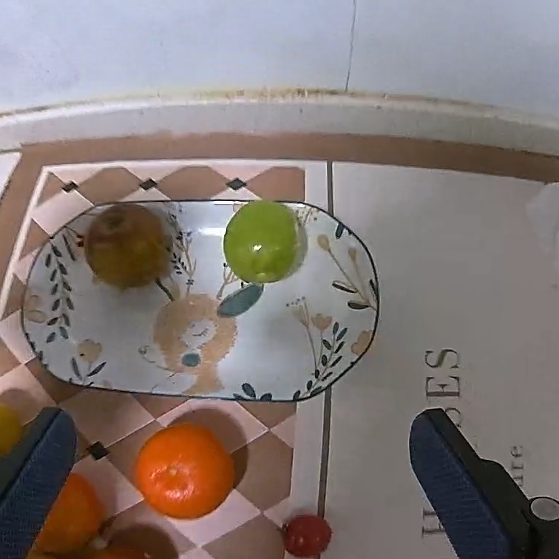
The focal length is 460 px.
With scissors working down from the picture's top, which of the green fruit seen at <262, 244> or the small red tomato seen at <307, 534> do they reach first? The green fruit.
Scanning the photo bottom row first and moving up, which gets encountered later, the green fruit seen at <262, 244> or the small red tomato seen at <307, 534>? The green fruit.
